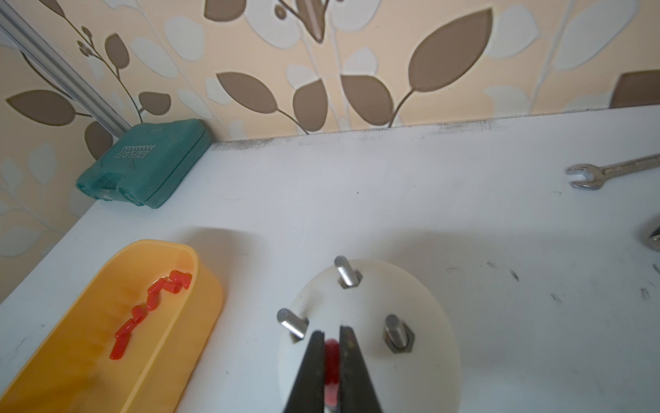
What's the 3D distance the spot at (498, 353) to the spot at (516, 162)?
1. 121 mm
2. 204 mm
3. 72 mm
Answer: 2
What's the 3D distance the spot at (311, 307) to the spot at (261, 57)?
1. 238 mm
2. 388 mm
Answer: 2
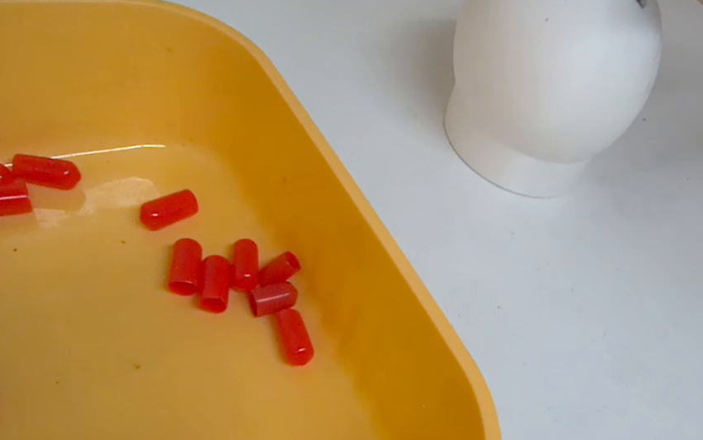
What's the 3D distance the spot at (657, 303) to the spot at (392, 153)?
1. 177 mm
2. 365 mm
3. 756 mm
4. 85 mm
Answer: 1
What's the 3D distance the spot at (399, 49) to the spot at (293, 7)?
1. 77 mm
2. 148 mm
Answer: 1
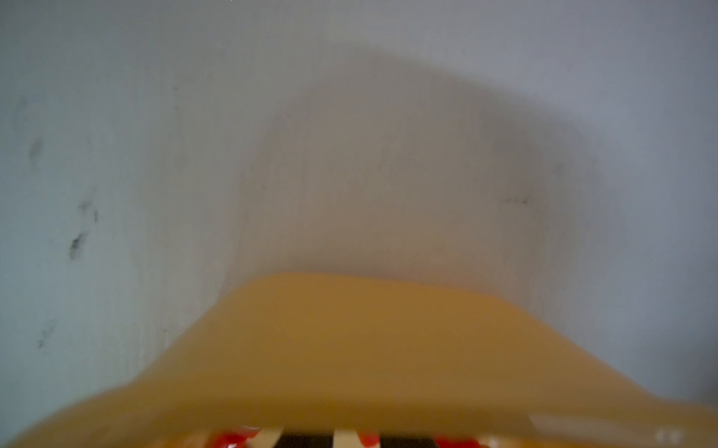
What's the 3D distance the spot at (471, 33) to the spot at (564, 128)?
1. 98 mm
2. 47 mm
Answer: 2
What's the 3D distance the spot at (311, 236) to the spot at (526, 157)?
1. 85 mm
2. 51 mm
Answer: 1
